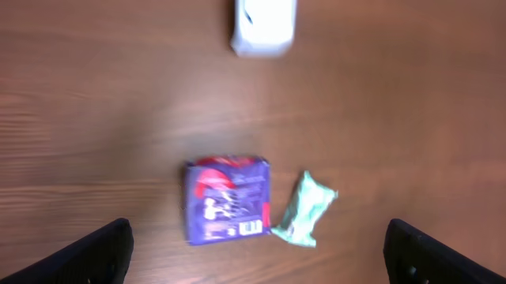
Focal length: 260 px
<question>Tap the pale green pouch at pixel x=313, y=197 on its side farthest from the purple packet at pixel x=227, y=180. Does it scoot left or right as the camera sees it?
a. right
b. left</question>
<answer>b.</answer>
<question>To keep a tool well away from the purple packet at pixel x=227, y=180, on which side of the pale green pouch at pixel x=313, y=197 should it wait, right or left in the image?
a. left
b. right</question>
<answer>b.</answer>
